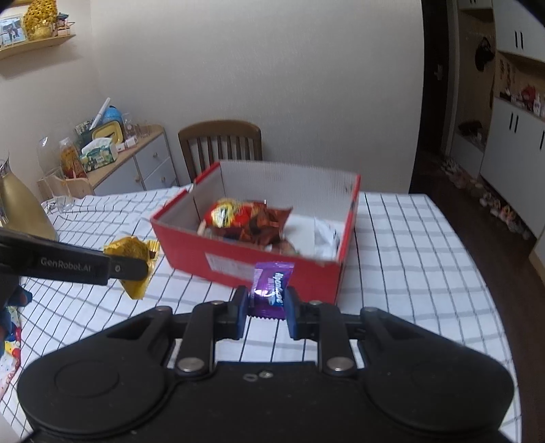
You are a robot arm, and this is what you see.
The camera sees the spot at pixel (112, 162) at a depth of 86.2 cm.
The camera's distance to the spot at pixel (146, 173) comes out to 104.2 cm.
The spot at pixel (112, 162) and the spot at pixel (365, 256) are 97.0 cm apart.
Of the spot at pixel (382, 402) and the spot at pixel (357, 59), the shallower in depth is the spot at pixel (382, 402).
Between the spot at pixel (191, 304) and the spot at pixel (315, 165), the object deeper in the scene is the spot at pixel (315, 165).
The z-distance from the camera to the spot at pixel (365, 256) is 40.2 cm.
